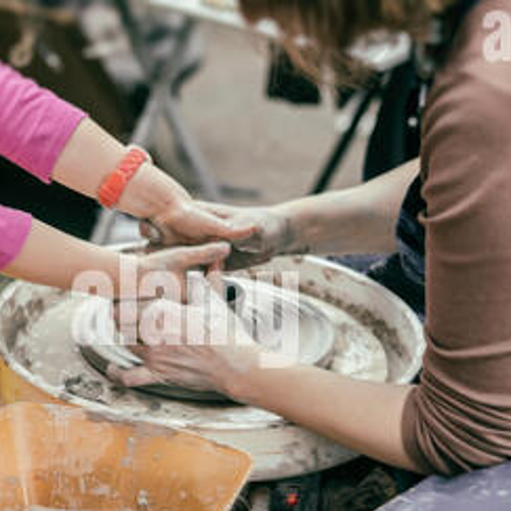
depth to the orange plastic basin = 4.7 ft.
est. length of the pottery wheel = 0.9 ft.
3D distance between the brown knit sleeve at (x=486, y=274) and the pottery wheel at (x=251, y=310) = 1.4 ft.
